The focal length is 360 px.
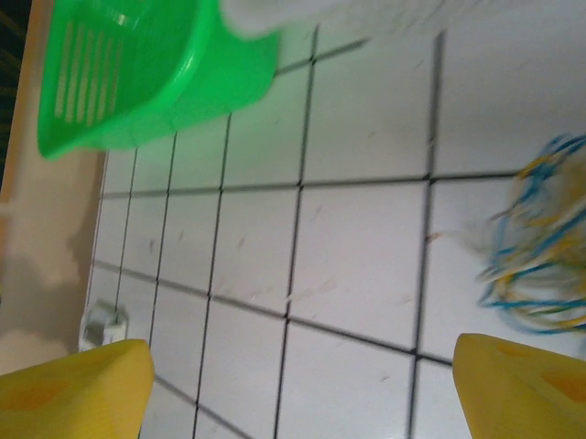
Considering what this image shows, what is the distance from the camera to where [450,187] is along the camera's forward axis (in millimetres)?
200

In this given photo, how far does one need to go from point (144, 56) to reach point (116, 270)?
29.1cm

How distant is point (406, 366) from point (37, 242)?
0.58 m

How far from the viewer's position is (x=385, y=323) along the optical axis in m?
0.22

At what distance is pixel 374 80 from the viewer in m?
0.24

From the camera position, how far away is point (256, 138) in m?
0.32

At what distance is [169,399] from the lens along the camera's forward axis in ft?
1.19

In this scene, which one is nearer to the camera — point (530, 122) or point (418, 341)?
point (530, 122)

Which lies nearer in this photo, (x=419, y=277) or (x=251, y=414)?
(x=419, y=277)

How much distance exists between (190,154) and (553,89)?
31.7cm

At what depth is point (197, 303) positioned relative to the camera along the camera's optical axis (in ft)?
1.14

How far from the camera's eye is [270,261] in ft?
0.94

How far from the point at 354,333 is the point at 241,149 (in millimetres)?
190

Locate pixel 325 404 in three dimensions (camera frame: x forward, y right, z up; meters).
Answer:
(0.237, 0.022, -0.120)

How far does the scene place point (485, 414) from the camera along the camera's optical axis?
7.9 cm

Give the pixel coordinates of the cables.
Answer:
(540, 274)

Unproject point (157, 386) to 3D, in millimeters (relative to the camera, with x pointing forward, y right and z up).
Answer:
(380, -144, -173)
